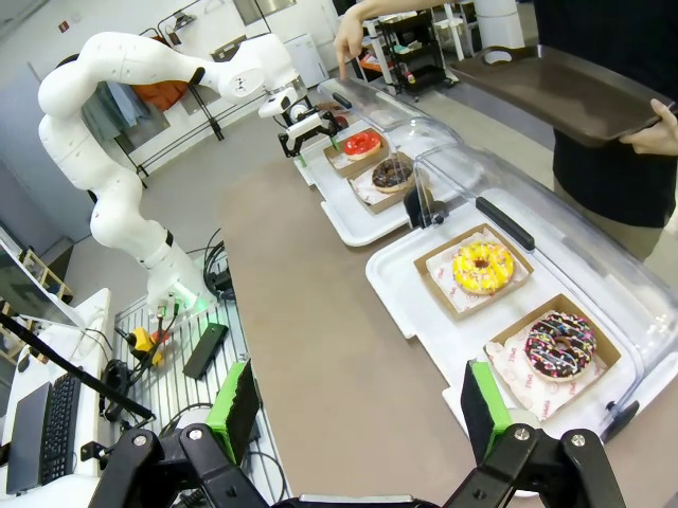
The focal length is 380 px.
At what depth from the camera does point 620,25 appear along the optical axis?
358 mm

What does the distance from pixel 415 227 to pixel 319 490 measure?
0.46m

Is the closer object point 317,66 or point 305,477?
point 305,477

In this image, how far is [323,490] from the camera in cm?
44.1

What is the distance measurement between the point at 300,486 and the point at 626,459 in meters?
0.42

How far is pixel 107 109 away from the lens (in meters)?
3.21

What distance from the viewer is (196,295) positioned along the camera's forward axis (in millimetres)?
992

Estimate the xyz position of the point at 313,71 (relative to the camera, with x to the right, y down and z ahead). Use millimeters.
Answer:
(-304, -2165, 3992)

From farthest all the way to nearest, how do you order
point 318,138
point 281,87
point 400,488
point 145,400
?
point 318,138, point 145,400, point 281,87, point 400,488

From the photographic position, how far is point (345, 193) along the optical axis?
2.760 ft

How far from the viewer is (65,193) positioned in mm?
3352

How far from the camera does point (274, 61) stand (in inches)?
28.97

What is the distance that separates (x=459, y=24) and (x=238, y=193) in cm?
300.9

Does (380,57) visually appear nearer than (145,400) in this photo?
No

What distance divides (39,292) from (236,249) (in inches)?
23.89

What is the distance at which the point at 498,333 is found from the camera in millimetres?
494

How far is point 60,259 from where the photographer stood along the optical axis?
11.874 feet

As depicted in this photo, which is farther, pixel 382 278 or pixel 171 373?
pixel 171 373

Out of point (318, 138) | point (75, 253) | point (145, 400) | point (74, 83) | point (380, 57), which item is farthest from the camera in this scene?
point (75, 253)

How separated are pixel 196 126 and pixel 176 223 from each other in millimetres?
1708

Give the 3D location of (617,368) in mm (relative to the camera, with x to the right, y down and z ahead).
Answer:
(343, 133, 374)

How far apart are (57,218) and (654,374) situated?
4.79 metres

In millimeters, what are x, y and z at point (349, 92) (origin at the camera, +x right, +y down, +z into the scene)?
(20, -359, 761)
